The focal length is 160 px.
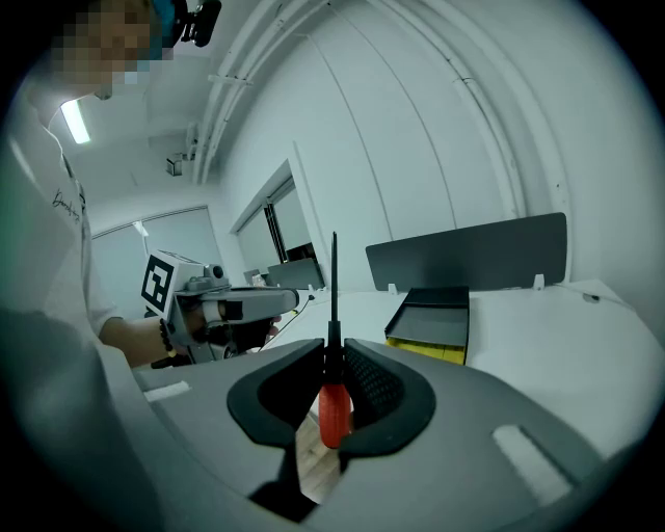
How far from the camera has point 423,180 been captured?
1.899ft

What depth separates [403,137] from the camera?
55.9cm

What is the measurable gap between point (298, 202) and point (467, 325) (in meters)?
1.456

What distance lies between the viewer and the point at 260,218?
6.081 feet

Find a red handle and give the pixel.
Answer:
(335,411)

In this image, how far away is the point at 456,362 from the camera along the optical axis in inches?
10.55

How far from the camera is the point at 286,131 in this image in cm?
98.1

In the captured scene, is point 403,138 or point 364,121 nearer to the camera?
point 403,138

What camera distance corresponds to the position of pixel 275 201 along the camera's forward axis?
160.6cm

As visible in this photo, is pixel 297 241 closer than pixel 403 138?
No

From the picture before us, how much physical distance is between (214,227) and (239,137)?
1.573 metres

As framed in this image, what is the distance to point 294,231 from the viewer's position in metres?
1.543

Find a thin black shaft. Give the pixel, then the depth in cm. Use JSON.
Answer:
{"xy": [334, 281], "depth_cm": 12.4}

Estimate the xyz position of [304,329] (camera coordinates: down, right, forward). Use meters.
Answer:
(0.293, -0.126, 0.649)

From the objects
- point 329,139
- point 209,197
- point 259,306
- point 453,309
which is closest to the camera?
point 259,306

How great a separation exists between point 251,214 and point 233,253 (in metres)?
1.014

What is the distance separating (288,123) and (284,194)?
2.240 ft

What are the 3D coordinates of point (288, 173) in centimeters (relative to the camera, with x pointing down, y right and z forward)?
(-79.4, -40.0, 124.3)

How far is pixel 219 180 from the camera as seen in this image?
2.379 m
